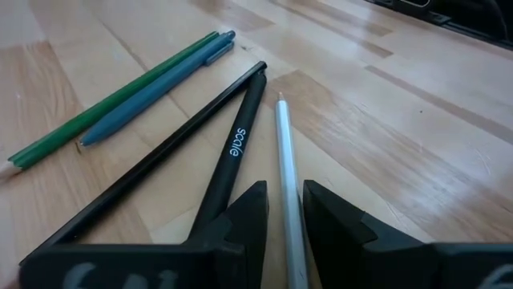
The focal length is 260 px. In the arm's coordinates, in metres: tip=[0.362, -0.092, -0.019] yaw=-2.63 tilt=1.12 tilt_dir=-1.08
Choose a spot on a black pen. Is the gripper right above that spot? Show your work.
Black pen: pixel (236, 148)
Where the gripper would land: (283, 192)
Error right in the picture ≈ -0.019 m
Error up in the picture ≈ 0.014 m
Picture right, in the arm's axes = (cos(yaw), sin(yaw)) = (cos(-2.63), sin(-2.63)) = (-0.872, -0.490)
Picture up, in the arm's axes = (-sin(yaw), cos(yaw)) = (0.490, -0.872)
Move = error right · picture right + error up · picture up = -0.019 · (-0.872, -0.490) + 0.014 · (0.490, -0.872) = (0.023, -0.003) m
New position = tip + move = (0.362, -0.092) + (0.023, -0.003) = (0.385, -0.095) m
Distance to move = √(0.023² + (-0.003)²) = 0.023 m
Lined up (within 0.02 m)? 0.023 ≥ 0.02, so no
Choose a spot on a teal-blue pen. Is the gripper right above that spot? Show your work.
Teal-blue pen: pixel (151, 92)
Where the gripper would land: (283, 192)
Error right in the picture ≈ -0.068 m
Error up in the picture ≈ 0.053 m
Picture right, in the arm's axes = (cos(yaw), sin(yaw)) = (cos(-2.63), sin(-2.63)) = (-0.872, -0.490)
Picture up, in the arm's axes = (-sin(yaw), cos(yaw)) = (0.490, -0.872)
Move = error right · picture right + error up · picture up = -0.068 · (-0.872, -0.490) + 0.053 · (0.490, -0.872) = (0.085, -0.013) m
New position = tip + move = (0.362, -0.092) + (0.085, -0.013) = (0.447, -0.105) m
Distance to move = √(0.085² + (-0.013)²) = 0.086 m
Lined up (within 0.02 m)? 0.086 ≥ 0.02, so no
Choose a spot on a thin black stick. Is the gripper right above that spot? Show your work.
Thin black stick: pixel (177, 140)
Where the gripper would land: (283, 192)
Error right in the picture ≈ -0.047 m
Error up in the picture ≈ 0.021 m
Picture right, in the arm's axes = (cos(yaw), sin(yaw)) = (cos(-2.63), sin(-2.63)) = (-0.872, -0.490)
Picture up, in the arm's axes = (-sin(yaw), cos(yaw)) = (0.490, -0.872)
Move = error right · picture right + error up · picture up = -0.047 · (-0.872, -0.490) + 0.021 · (0.490, -0.872) = (0.051, 0.005) m
New position = tip + move = (0.362, -0.092) + (0.051, 0.005) = (0.413, -0.087) m
Distance to move = √(0.051² + 0.005²) = 0.051 m
Lined up (within 0.02 m)? 0.051 ≥ 0.02, so no
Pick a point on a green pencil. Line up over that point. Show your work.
Green pencil: pixel (112, 101)
Where the gripper would land: (283, 192)
Error right in the picture ≈ -0.084 m
Error up in the picture ≈ 0.044 m
Picture right, in the arm's axes = (cos(yaw), sin(yaw)) = (cos(-2.63), sin(-2.63)) = (-0.872, -0.490)
Picture up, in the arm's axes = (-sin(yaw), cos(yaw)) = (0.490, -0.872)
Move = error right · picture right + error up · picture up = -0.084 · (-0.872, -0.490) + 0.044 · (0.490, -0.872) = (0.095, 0.003) m
New position = tip + move = (0.362, -0.092) + (0.095, 0.003) = (0.457, -0.089) m
Distance to move = √(0.095² + 0.003²) = 0.095 m
Lined up already (within 0.02 m)? 0.095 ≥ 0.02, so no
